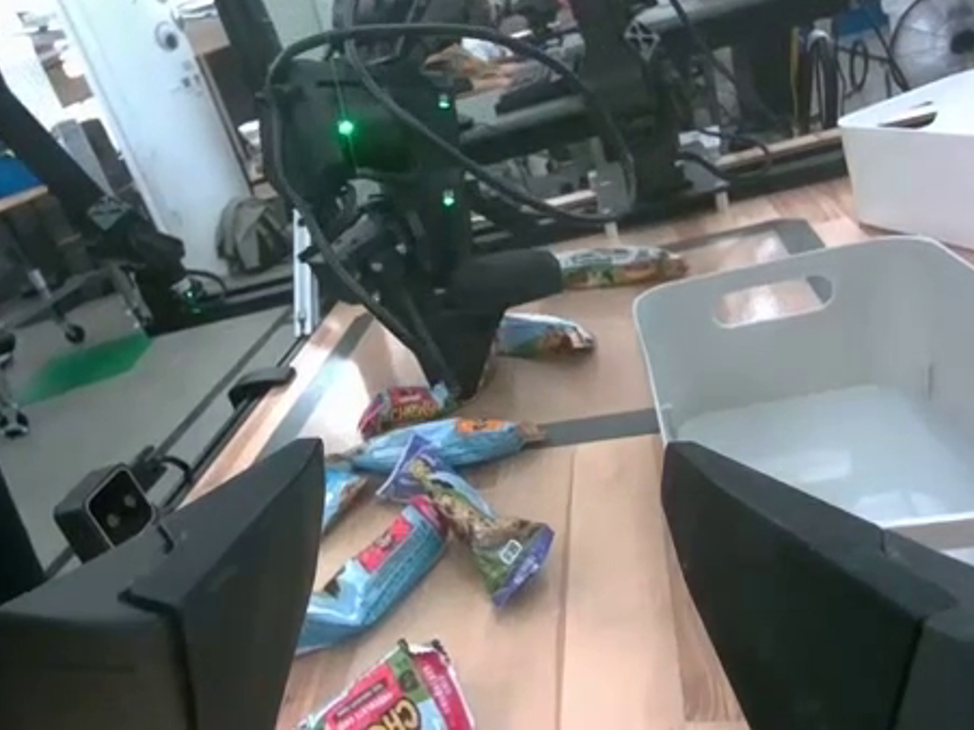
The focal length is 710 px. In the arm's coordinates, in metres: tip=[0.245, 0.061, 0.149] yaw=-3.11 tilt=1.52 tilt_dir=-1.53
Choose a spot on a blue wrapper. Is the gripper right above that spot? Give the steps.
Blue wrapper: pixel (381, 575)
Spot straight below the gripper: below the image
Offset right in the image ≈ -0.075 m
Offset up in the image ≈ 0.160 m
Image right, in the arm's axes = (cos(yaw), sin(yaw)) = (cos(-3.11), sin(-3.11)) = (-1.000, -0.032)
Image up, in the arm's axes = (-sin(yaw), cos(yaw)) = (0.032, -1.000)
Move = offset right × image right + offset up × image up = -0.075 × (-1.000, -0.032) + 0.160 × (0.032, -1.000) = (0.080, -0.158) m
Goal = tip + move = (0.245, 0.061) + (0.080, -0.158) = (0.325, -0.097) m
Distance to move = √(0.080² + (-0.158)²) = 0.177 m
Lined up (within 0.02 m)? 0.177 ≥ 0.02, so no
